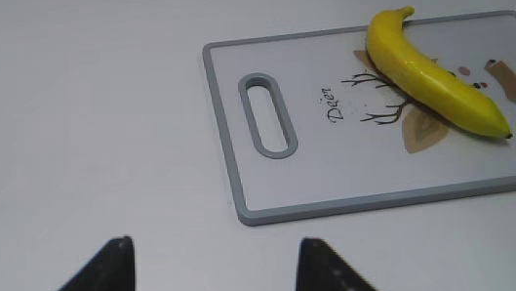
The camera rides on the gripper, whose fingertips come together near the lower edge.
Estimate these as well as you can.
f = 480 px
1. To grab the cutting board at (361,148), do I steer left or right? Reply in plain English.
The lateral correction needed for the cutting board is to the right.
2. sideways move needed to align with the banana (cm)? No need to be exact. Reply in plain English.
The lateral shift required before the jaws line up with the banana is 20 centimeters right.
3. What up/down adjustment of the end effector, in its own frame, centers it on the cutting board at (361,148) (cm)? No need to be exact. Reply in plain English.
The gripper's vertical error to the cutting board at (361,148), expressed in its own frame, is 8 centimeters down.
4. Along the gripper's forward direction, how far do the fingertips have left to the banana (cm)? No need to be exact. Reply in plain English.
The approach depth from the fingertips to the banana is about 32 centimeters.
